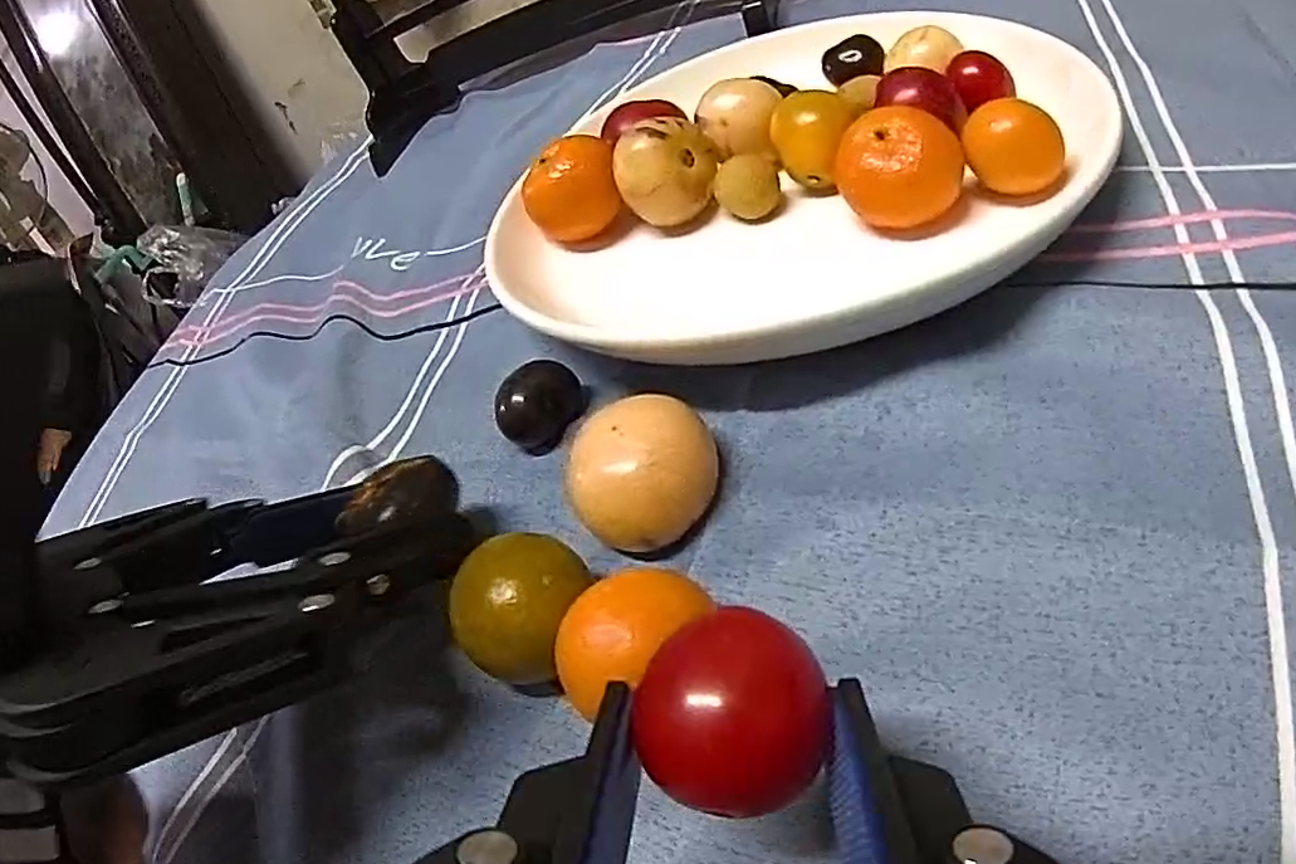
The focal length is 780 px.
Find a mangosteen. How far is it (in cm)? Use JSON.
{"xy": [395, 493], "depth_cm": 21.6}
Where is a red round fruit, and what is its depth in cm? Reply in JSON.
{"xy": [730, 709], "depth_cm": 10.5}
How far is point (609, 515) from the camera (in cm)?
20.3
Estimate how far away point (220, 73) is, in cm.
125.3
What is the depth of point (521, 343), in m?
0.30
